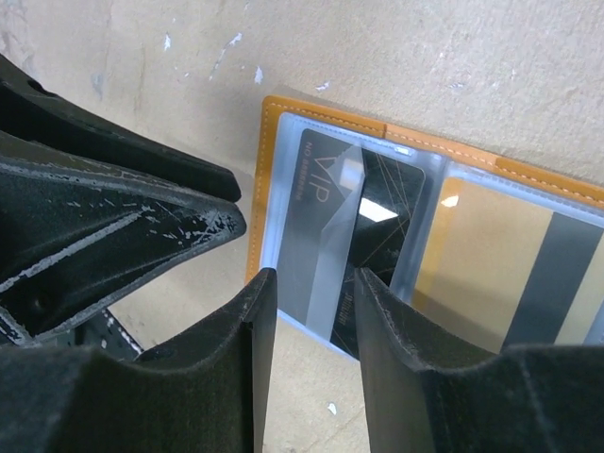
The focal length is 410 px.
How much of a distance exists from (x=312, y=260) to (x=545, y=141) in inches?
4.12

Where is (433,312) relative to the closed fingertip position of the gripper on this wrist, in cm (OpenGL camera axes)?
(4.5, -1.5, -0.4)

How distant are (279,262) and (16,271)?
0.11 m

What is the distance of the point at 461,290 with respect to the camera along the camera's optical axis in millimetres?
145

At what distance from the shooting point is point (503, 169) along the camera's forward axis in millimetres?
130

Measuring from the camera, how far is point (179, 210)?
141 mm

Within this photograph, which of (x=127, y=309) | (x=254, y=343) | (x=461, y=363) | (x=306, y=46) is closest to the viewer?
(x=461, y=363)

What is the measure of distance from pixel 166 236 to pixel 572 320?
0.446ft

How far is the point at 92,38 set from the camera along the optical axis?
272 mm

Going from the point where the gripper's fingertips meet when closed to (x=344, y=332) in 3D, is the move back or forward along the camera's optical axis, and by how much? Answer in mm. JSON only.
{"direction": "forward", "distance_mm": 36}

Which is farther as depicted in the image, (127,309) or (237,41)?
(127,309)

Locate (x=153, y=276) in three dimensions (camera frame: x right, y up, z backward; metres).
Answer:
(-0.052, -0.017, -0.145)

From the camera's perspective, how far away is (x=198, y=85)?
0.22 m

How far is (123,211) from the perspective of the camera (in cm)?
13.5

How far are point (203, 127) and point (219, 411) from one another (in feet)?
0.59

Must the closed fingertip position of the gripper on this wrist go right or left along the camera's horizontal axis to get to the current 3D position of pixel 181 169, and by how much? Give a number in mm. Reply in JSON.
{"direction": "left", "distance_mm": 52}

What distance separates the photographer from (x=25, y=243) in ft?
0.43

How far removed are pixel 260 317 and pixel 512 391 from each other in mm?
77

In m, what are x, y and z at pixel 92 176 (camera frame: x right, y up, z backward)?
(-0.063, 0.015, -0.126)

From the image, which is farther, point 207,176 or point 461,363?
point 207,176

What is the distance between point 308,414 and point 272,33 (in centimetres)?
18.8

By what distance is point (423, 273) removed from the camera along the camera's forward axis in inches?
6.02

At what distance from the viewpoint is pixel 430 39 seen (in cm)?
13.6

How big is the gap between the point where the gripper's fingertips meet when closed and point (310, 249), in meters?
0.04

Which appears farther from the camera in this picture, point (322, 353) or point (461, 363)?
point (322, 353)

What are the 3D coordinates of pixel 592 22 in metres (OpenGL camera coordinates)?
(0.079, 0.056, -0.108)

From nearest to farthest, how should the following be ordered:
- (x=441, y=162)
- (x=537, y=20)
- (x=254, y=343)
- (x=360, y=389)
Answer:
(x=254, y=343)
(x=537, y=20)
(x=441, y=162)
(x=360, y=389)
